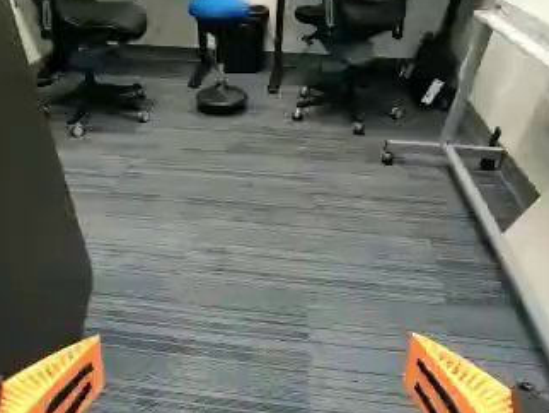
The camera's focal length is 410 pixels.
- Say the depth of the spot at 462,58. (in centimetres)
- Approximately 276.6 centimetres.
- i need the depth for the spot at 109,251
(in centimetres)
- The spot at 109,251 sits about 144.6 centimetres away.
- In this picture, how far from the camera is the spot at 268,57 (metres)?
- It's about 3.256 metres away.
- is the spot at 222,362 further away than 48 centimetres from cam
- Yep
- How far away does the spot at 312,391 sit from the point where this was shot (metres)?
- It's about 1.049 metres away.
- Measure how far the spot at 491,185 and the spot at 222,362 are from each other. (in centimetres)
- Roughly 153.1 centimetres in a straight line.
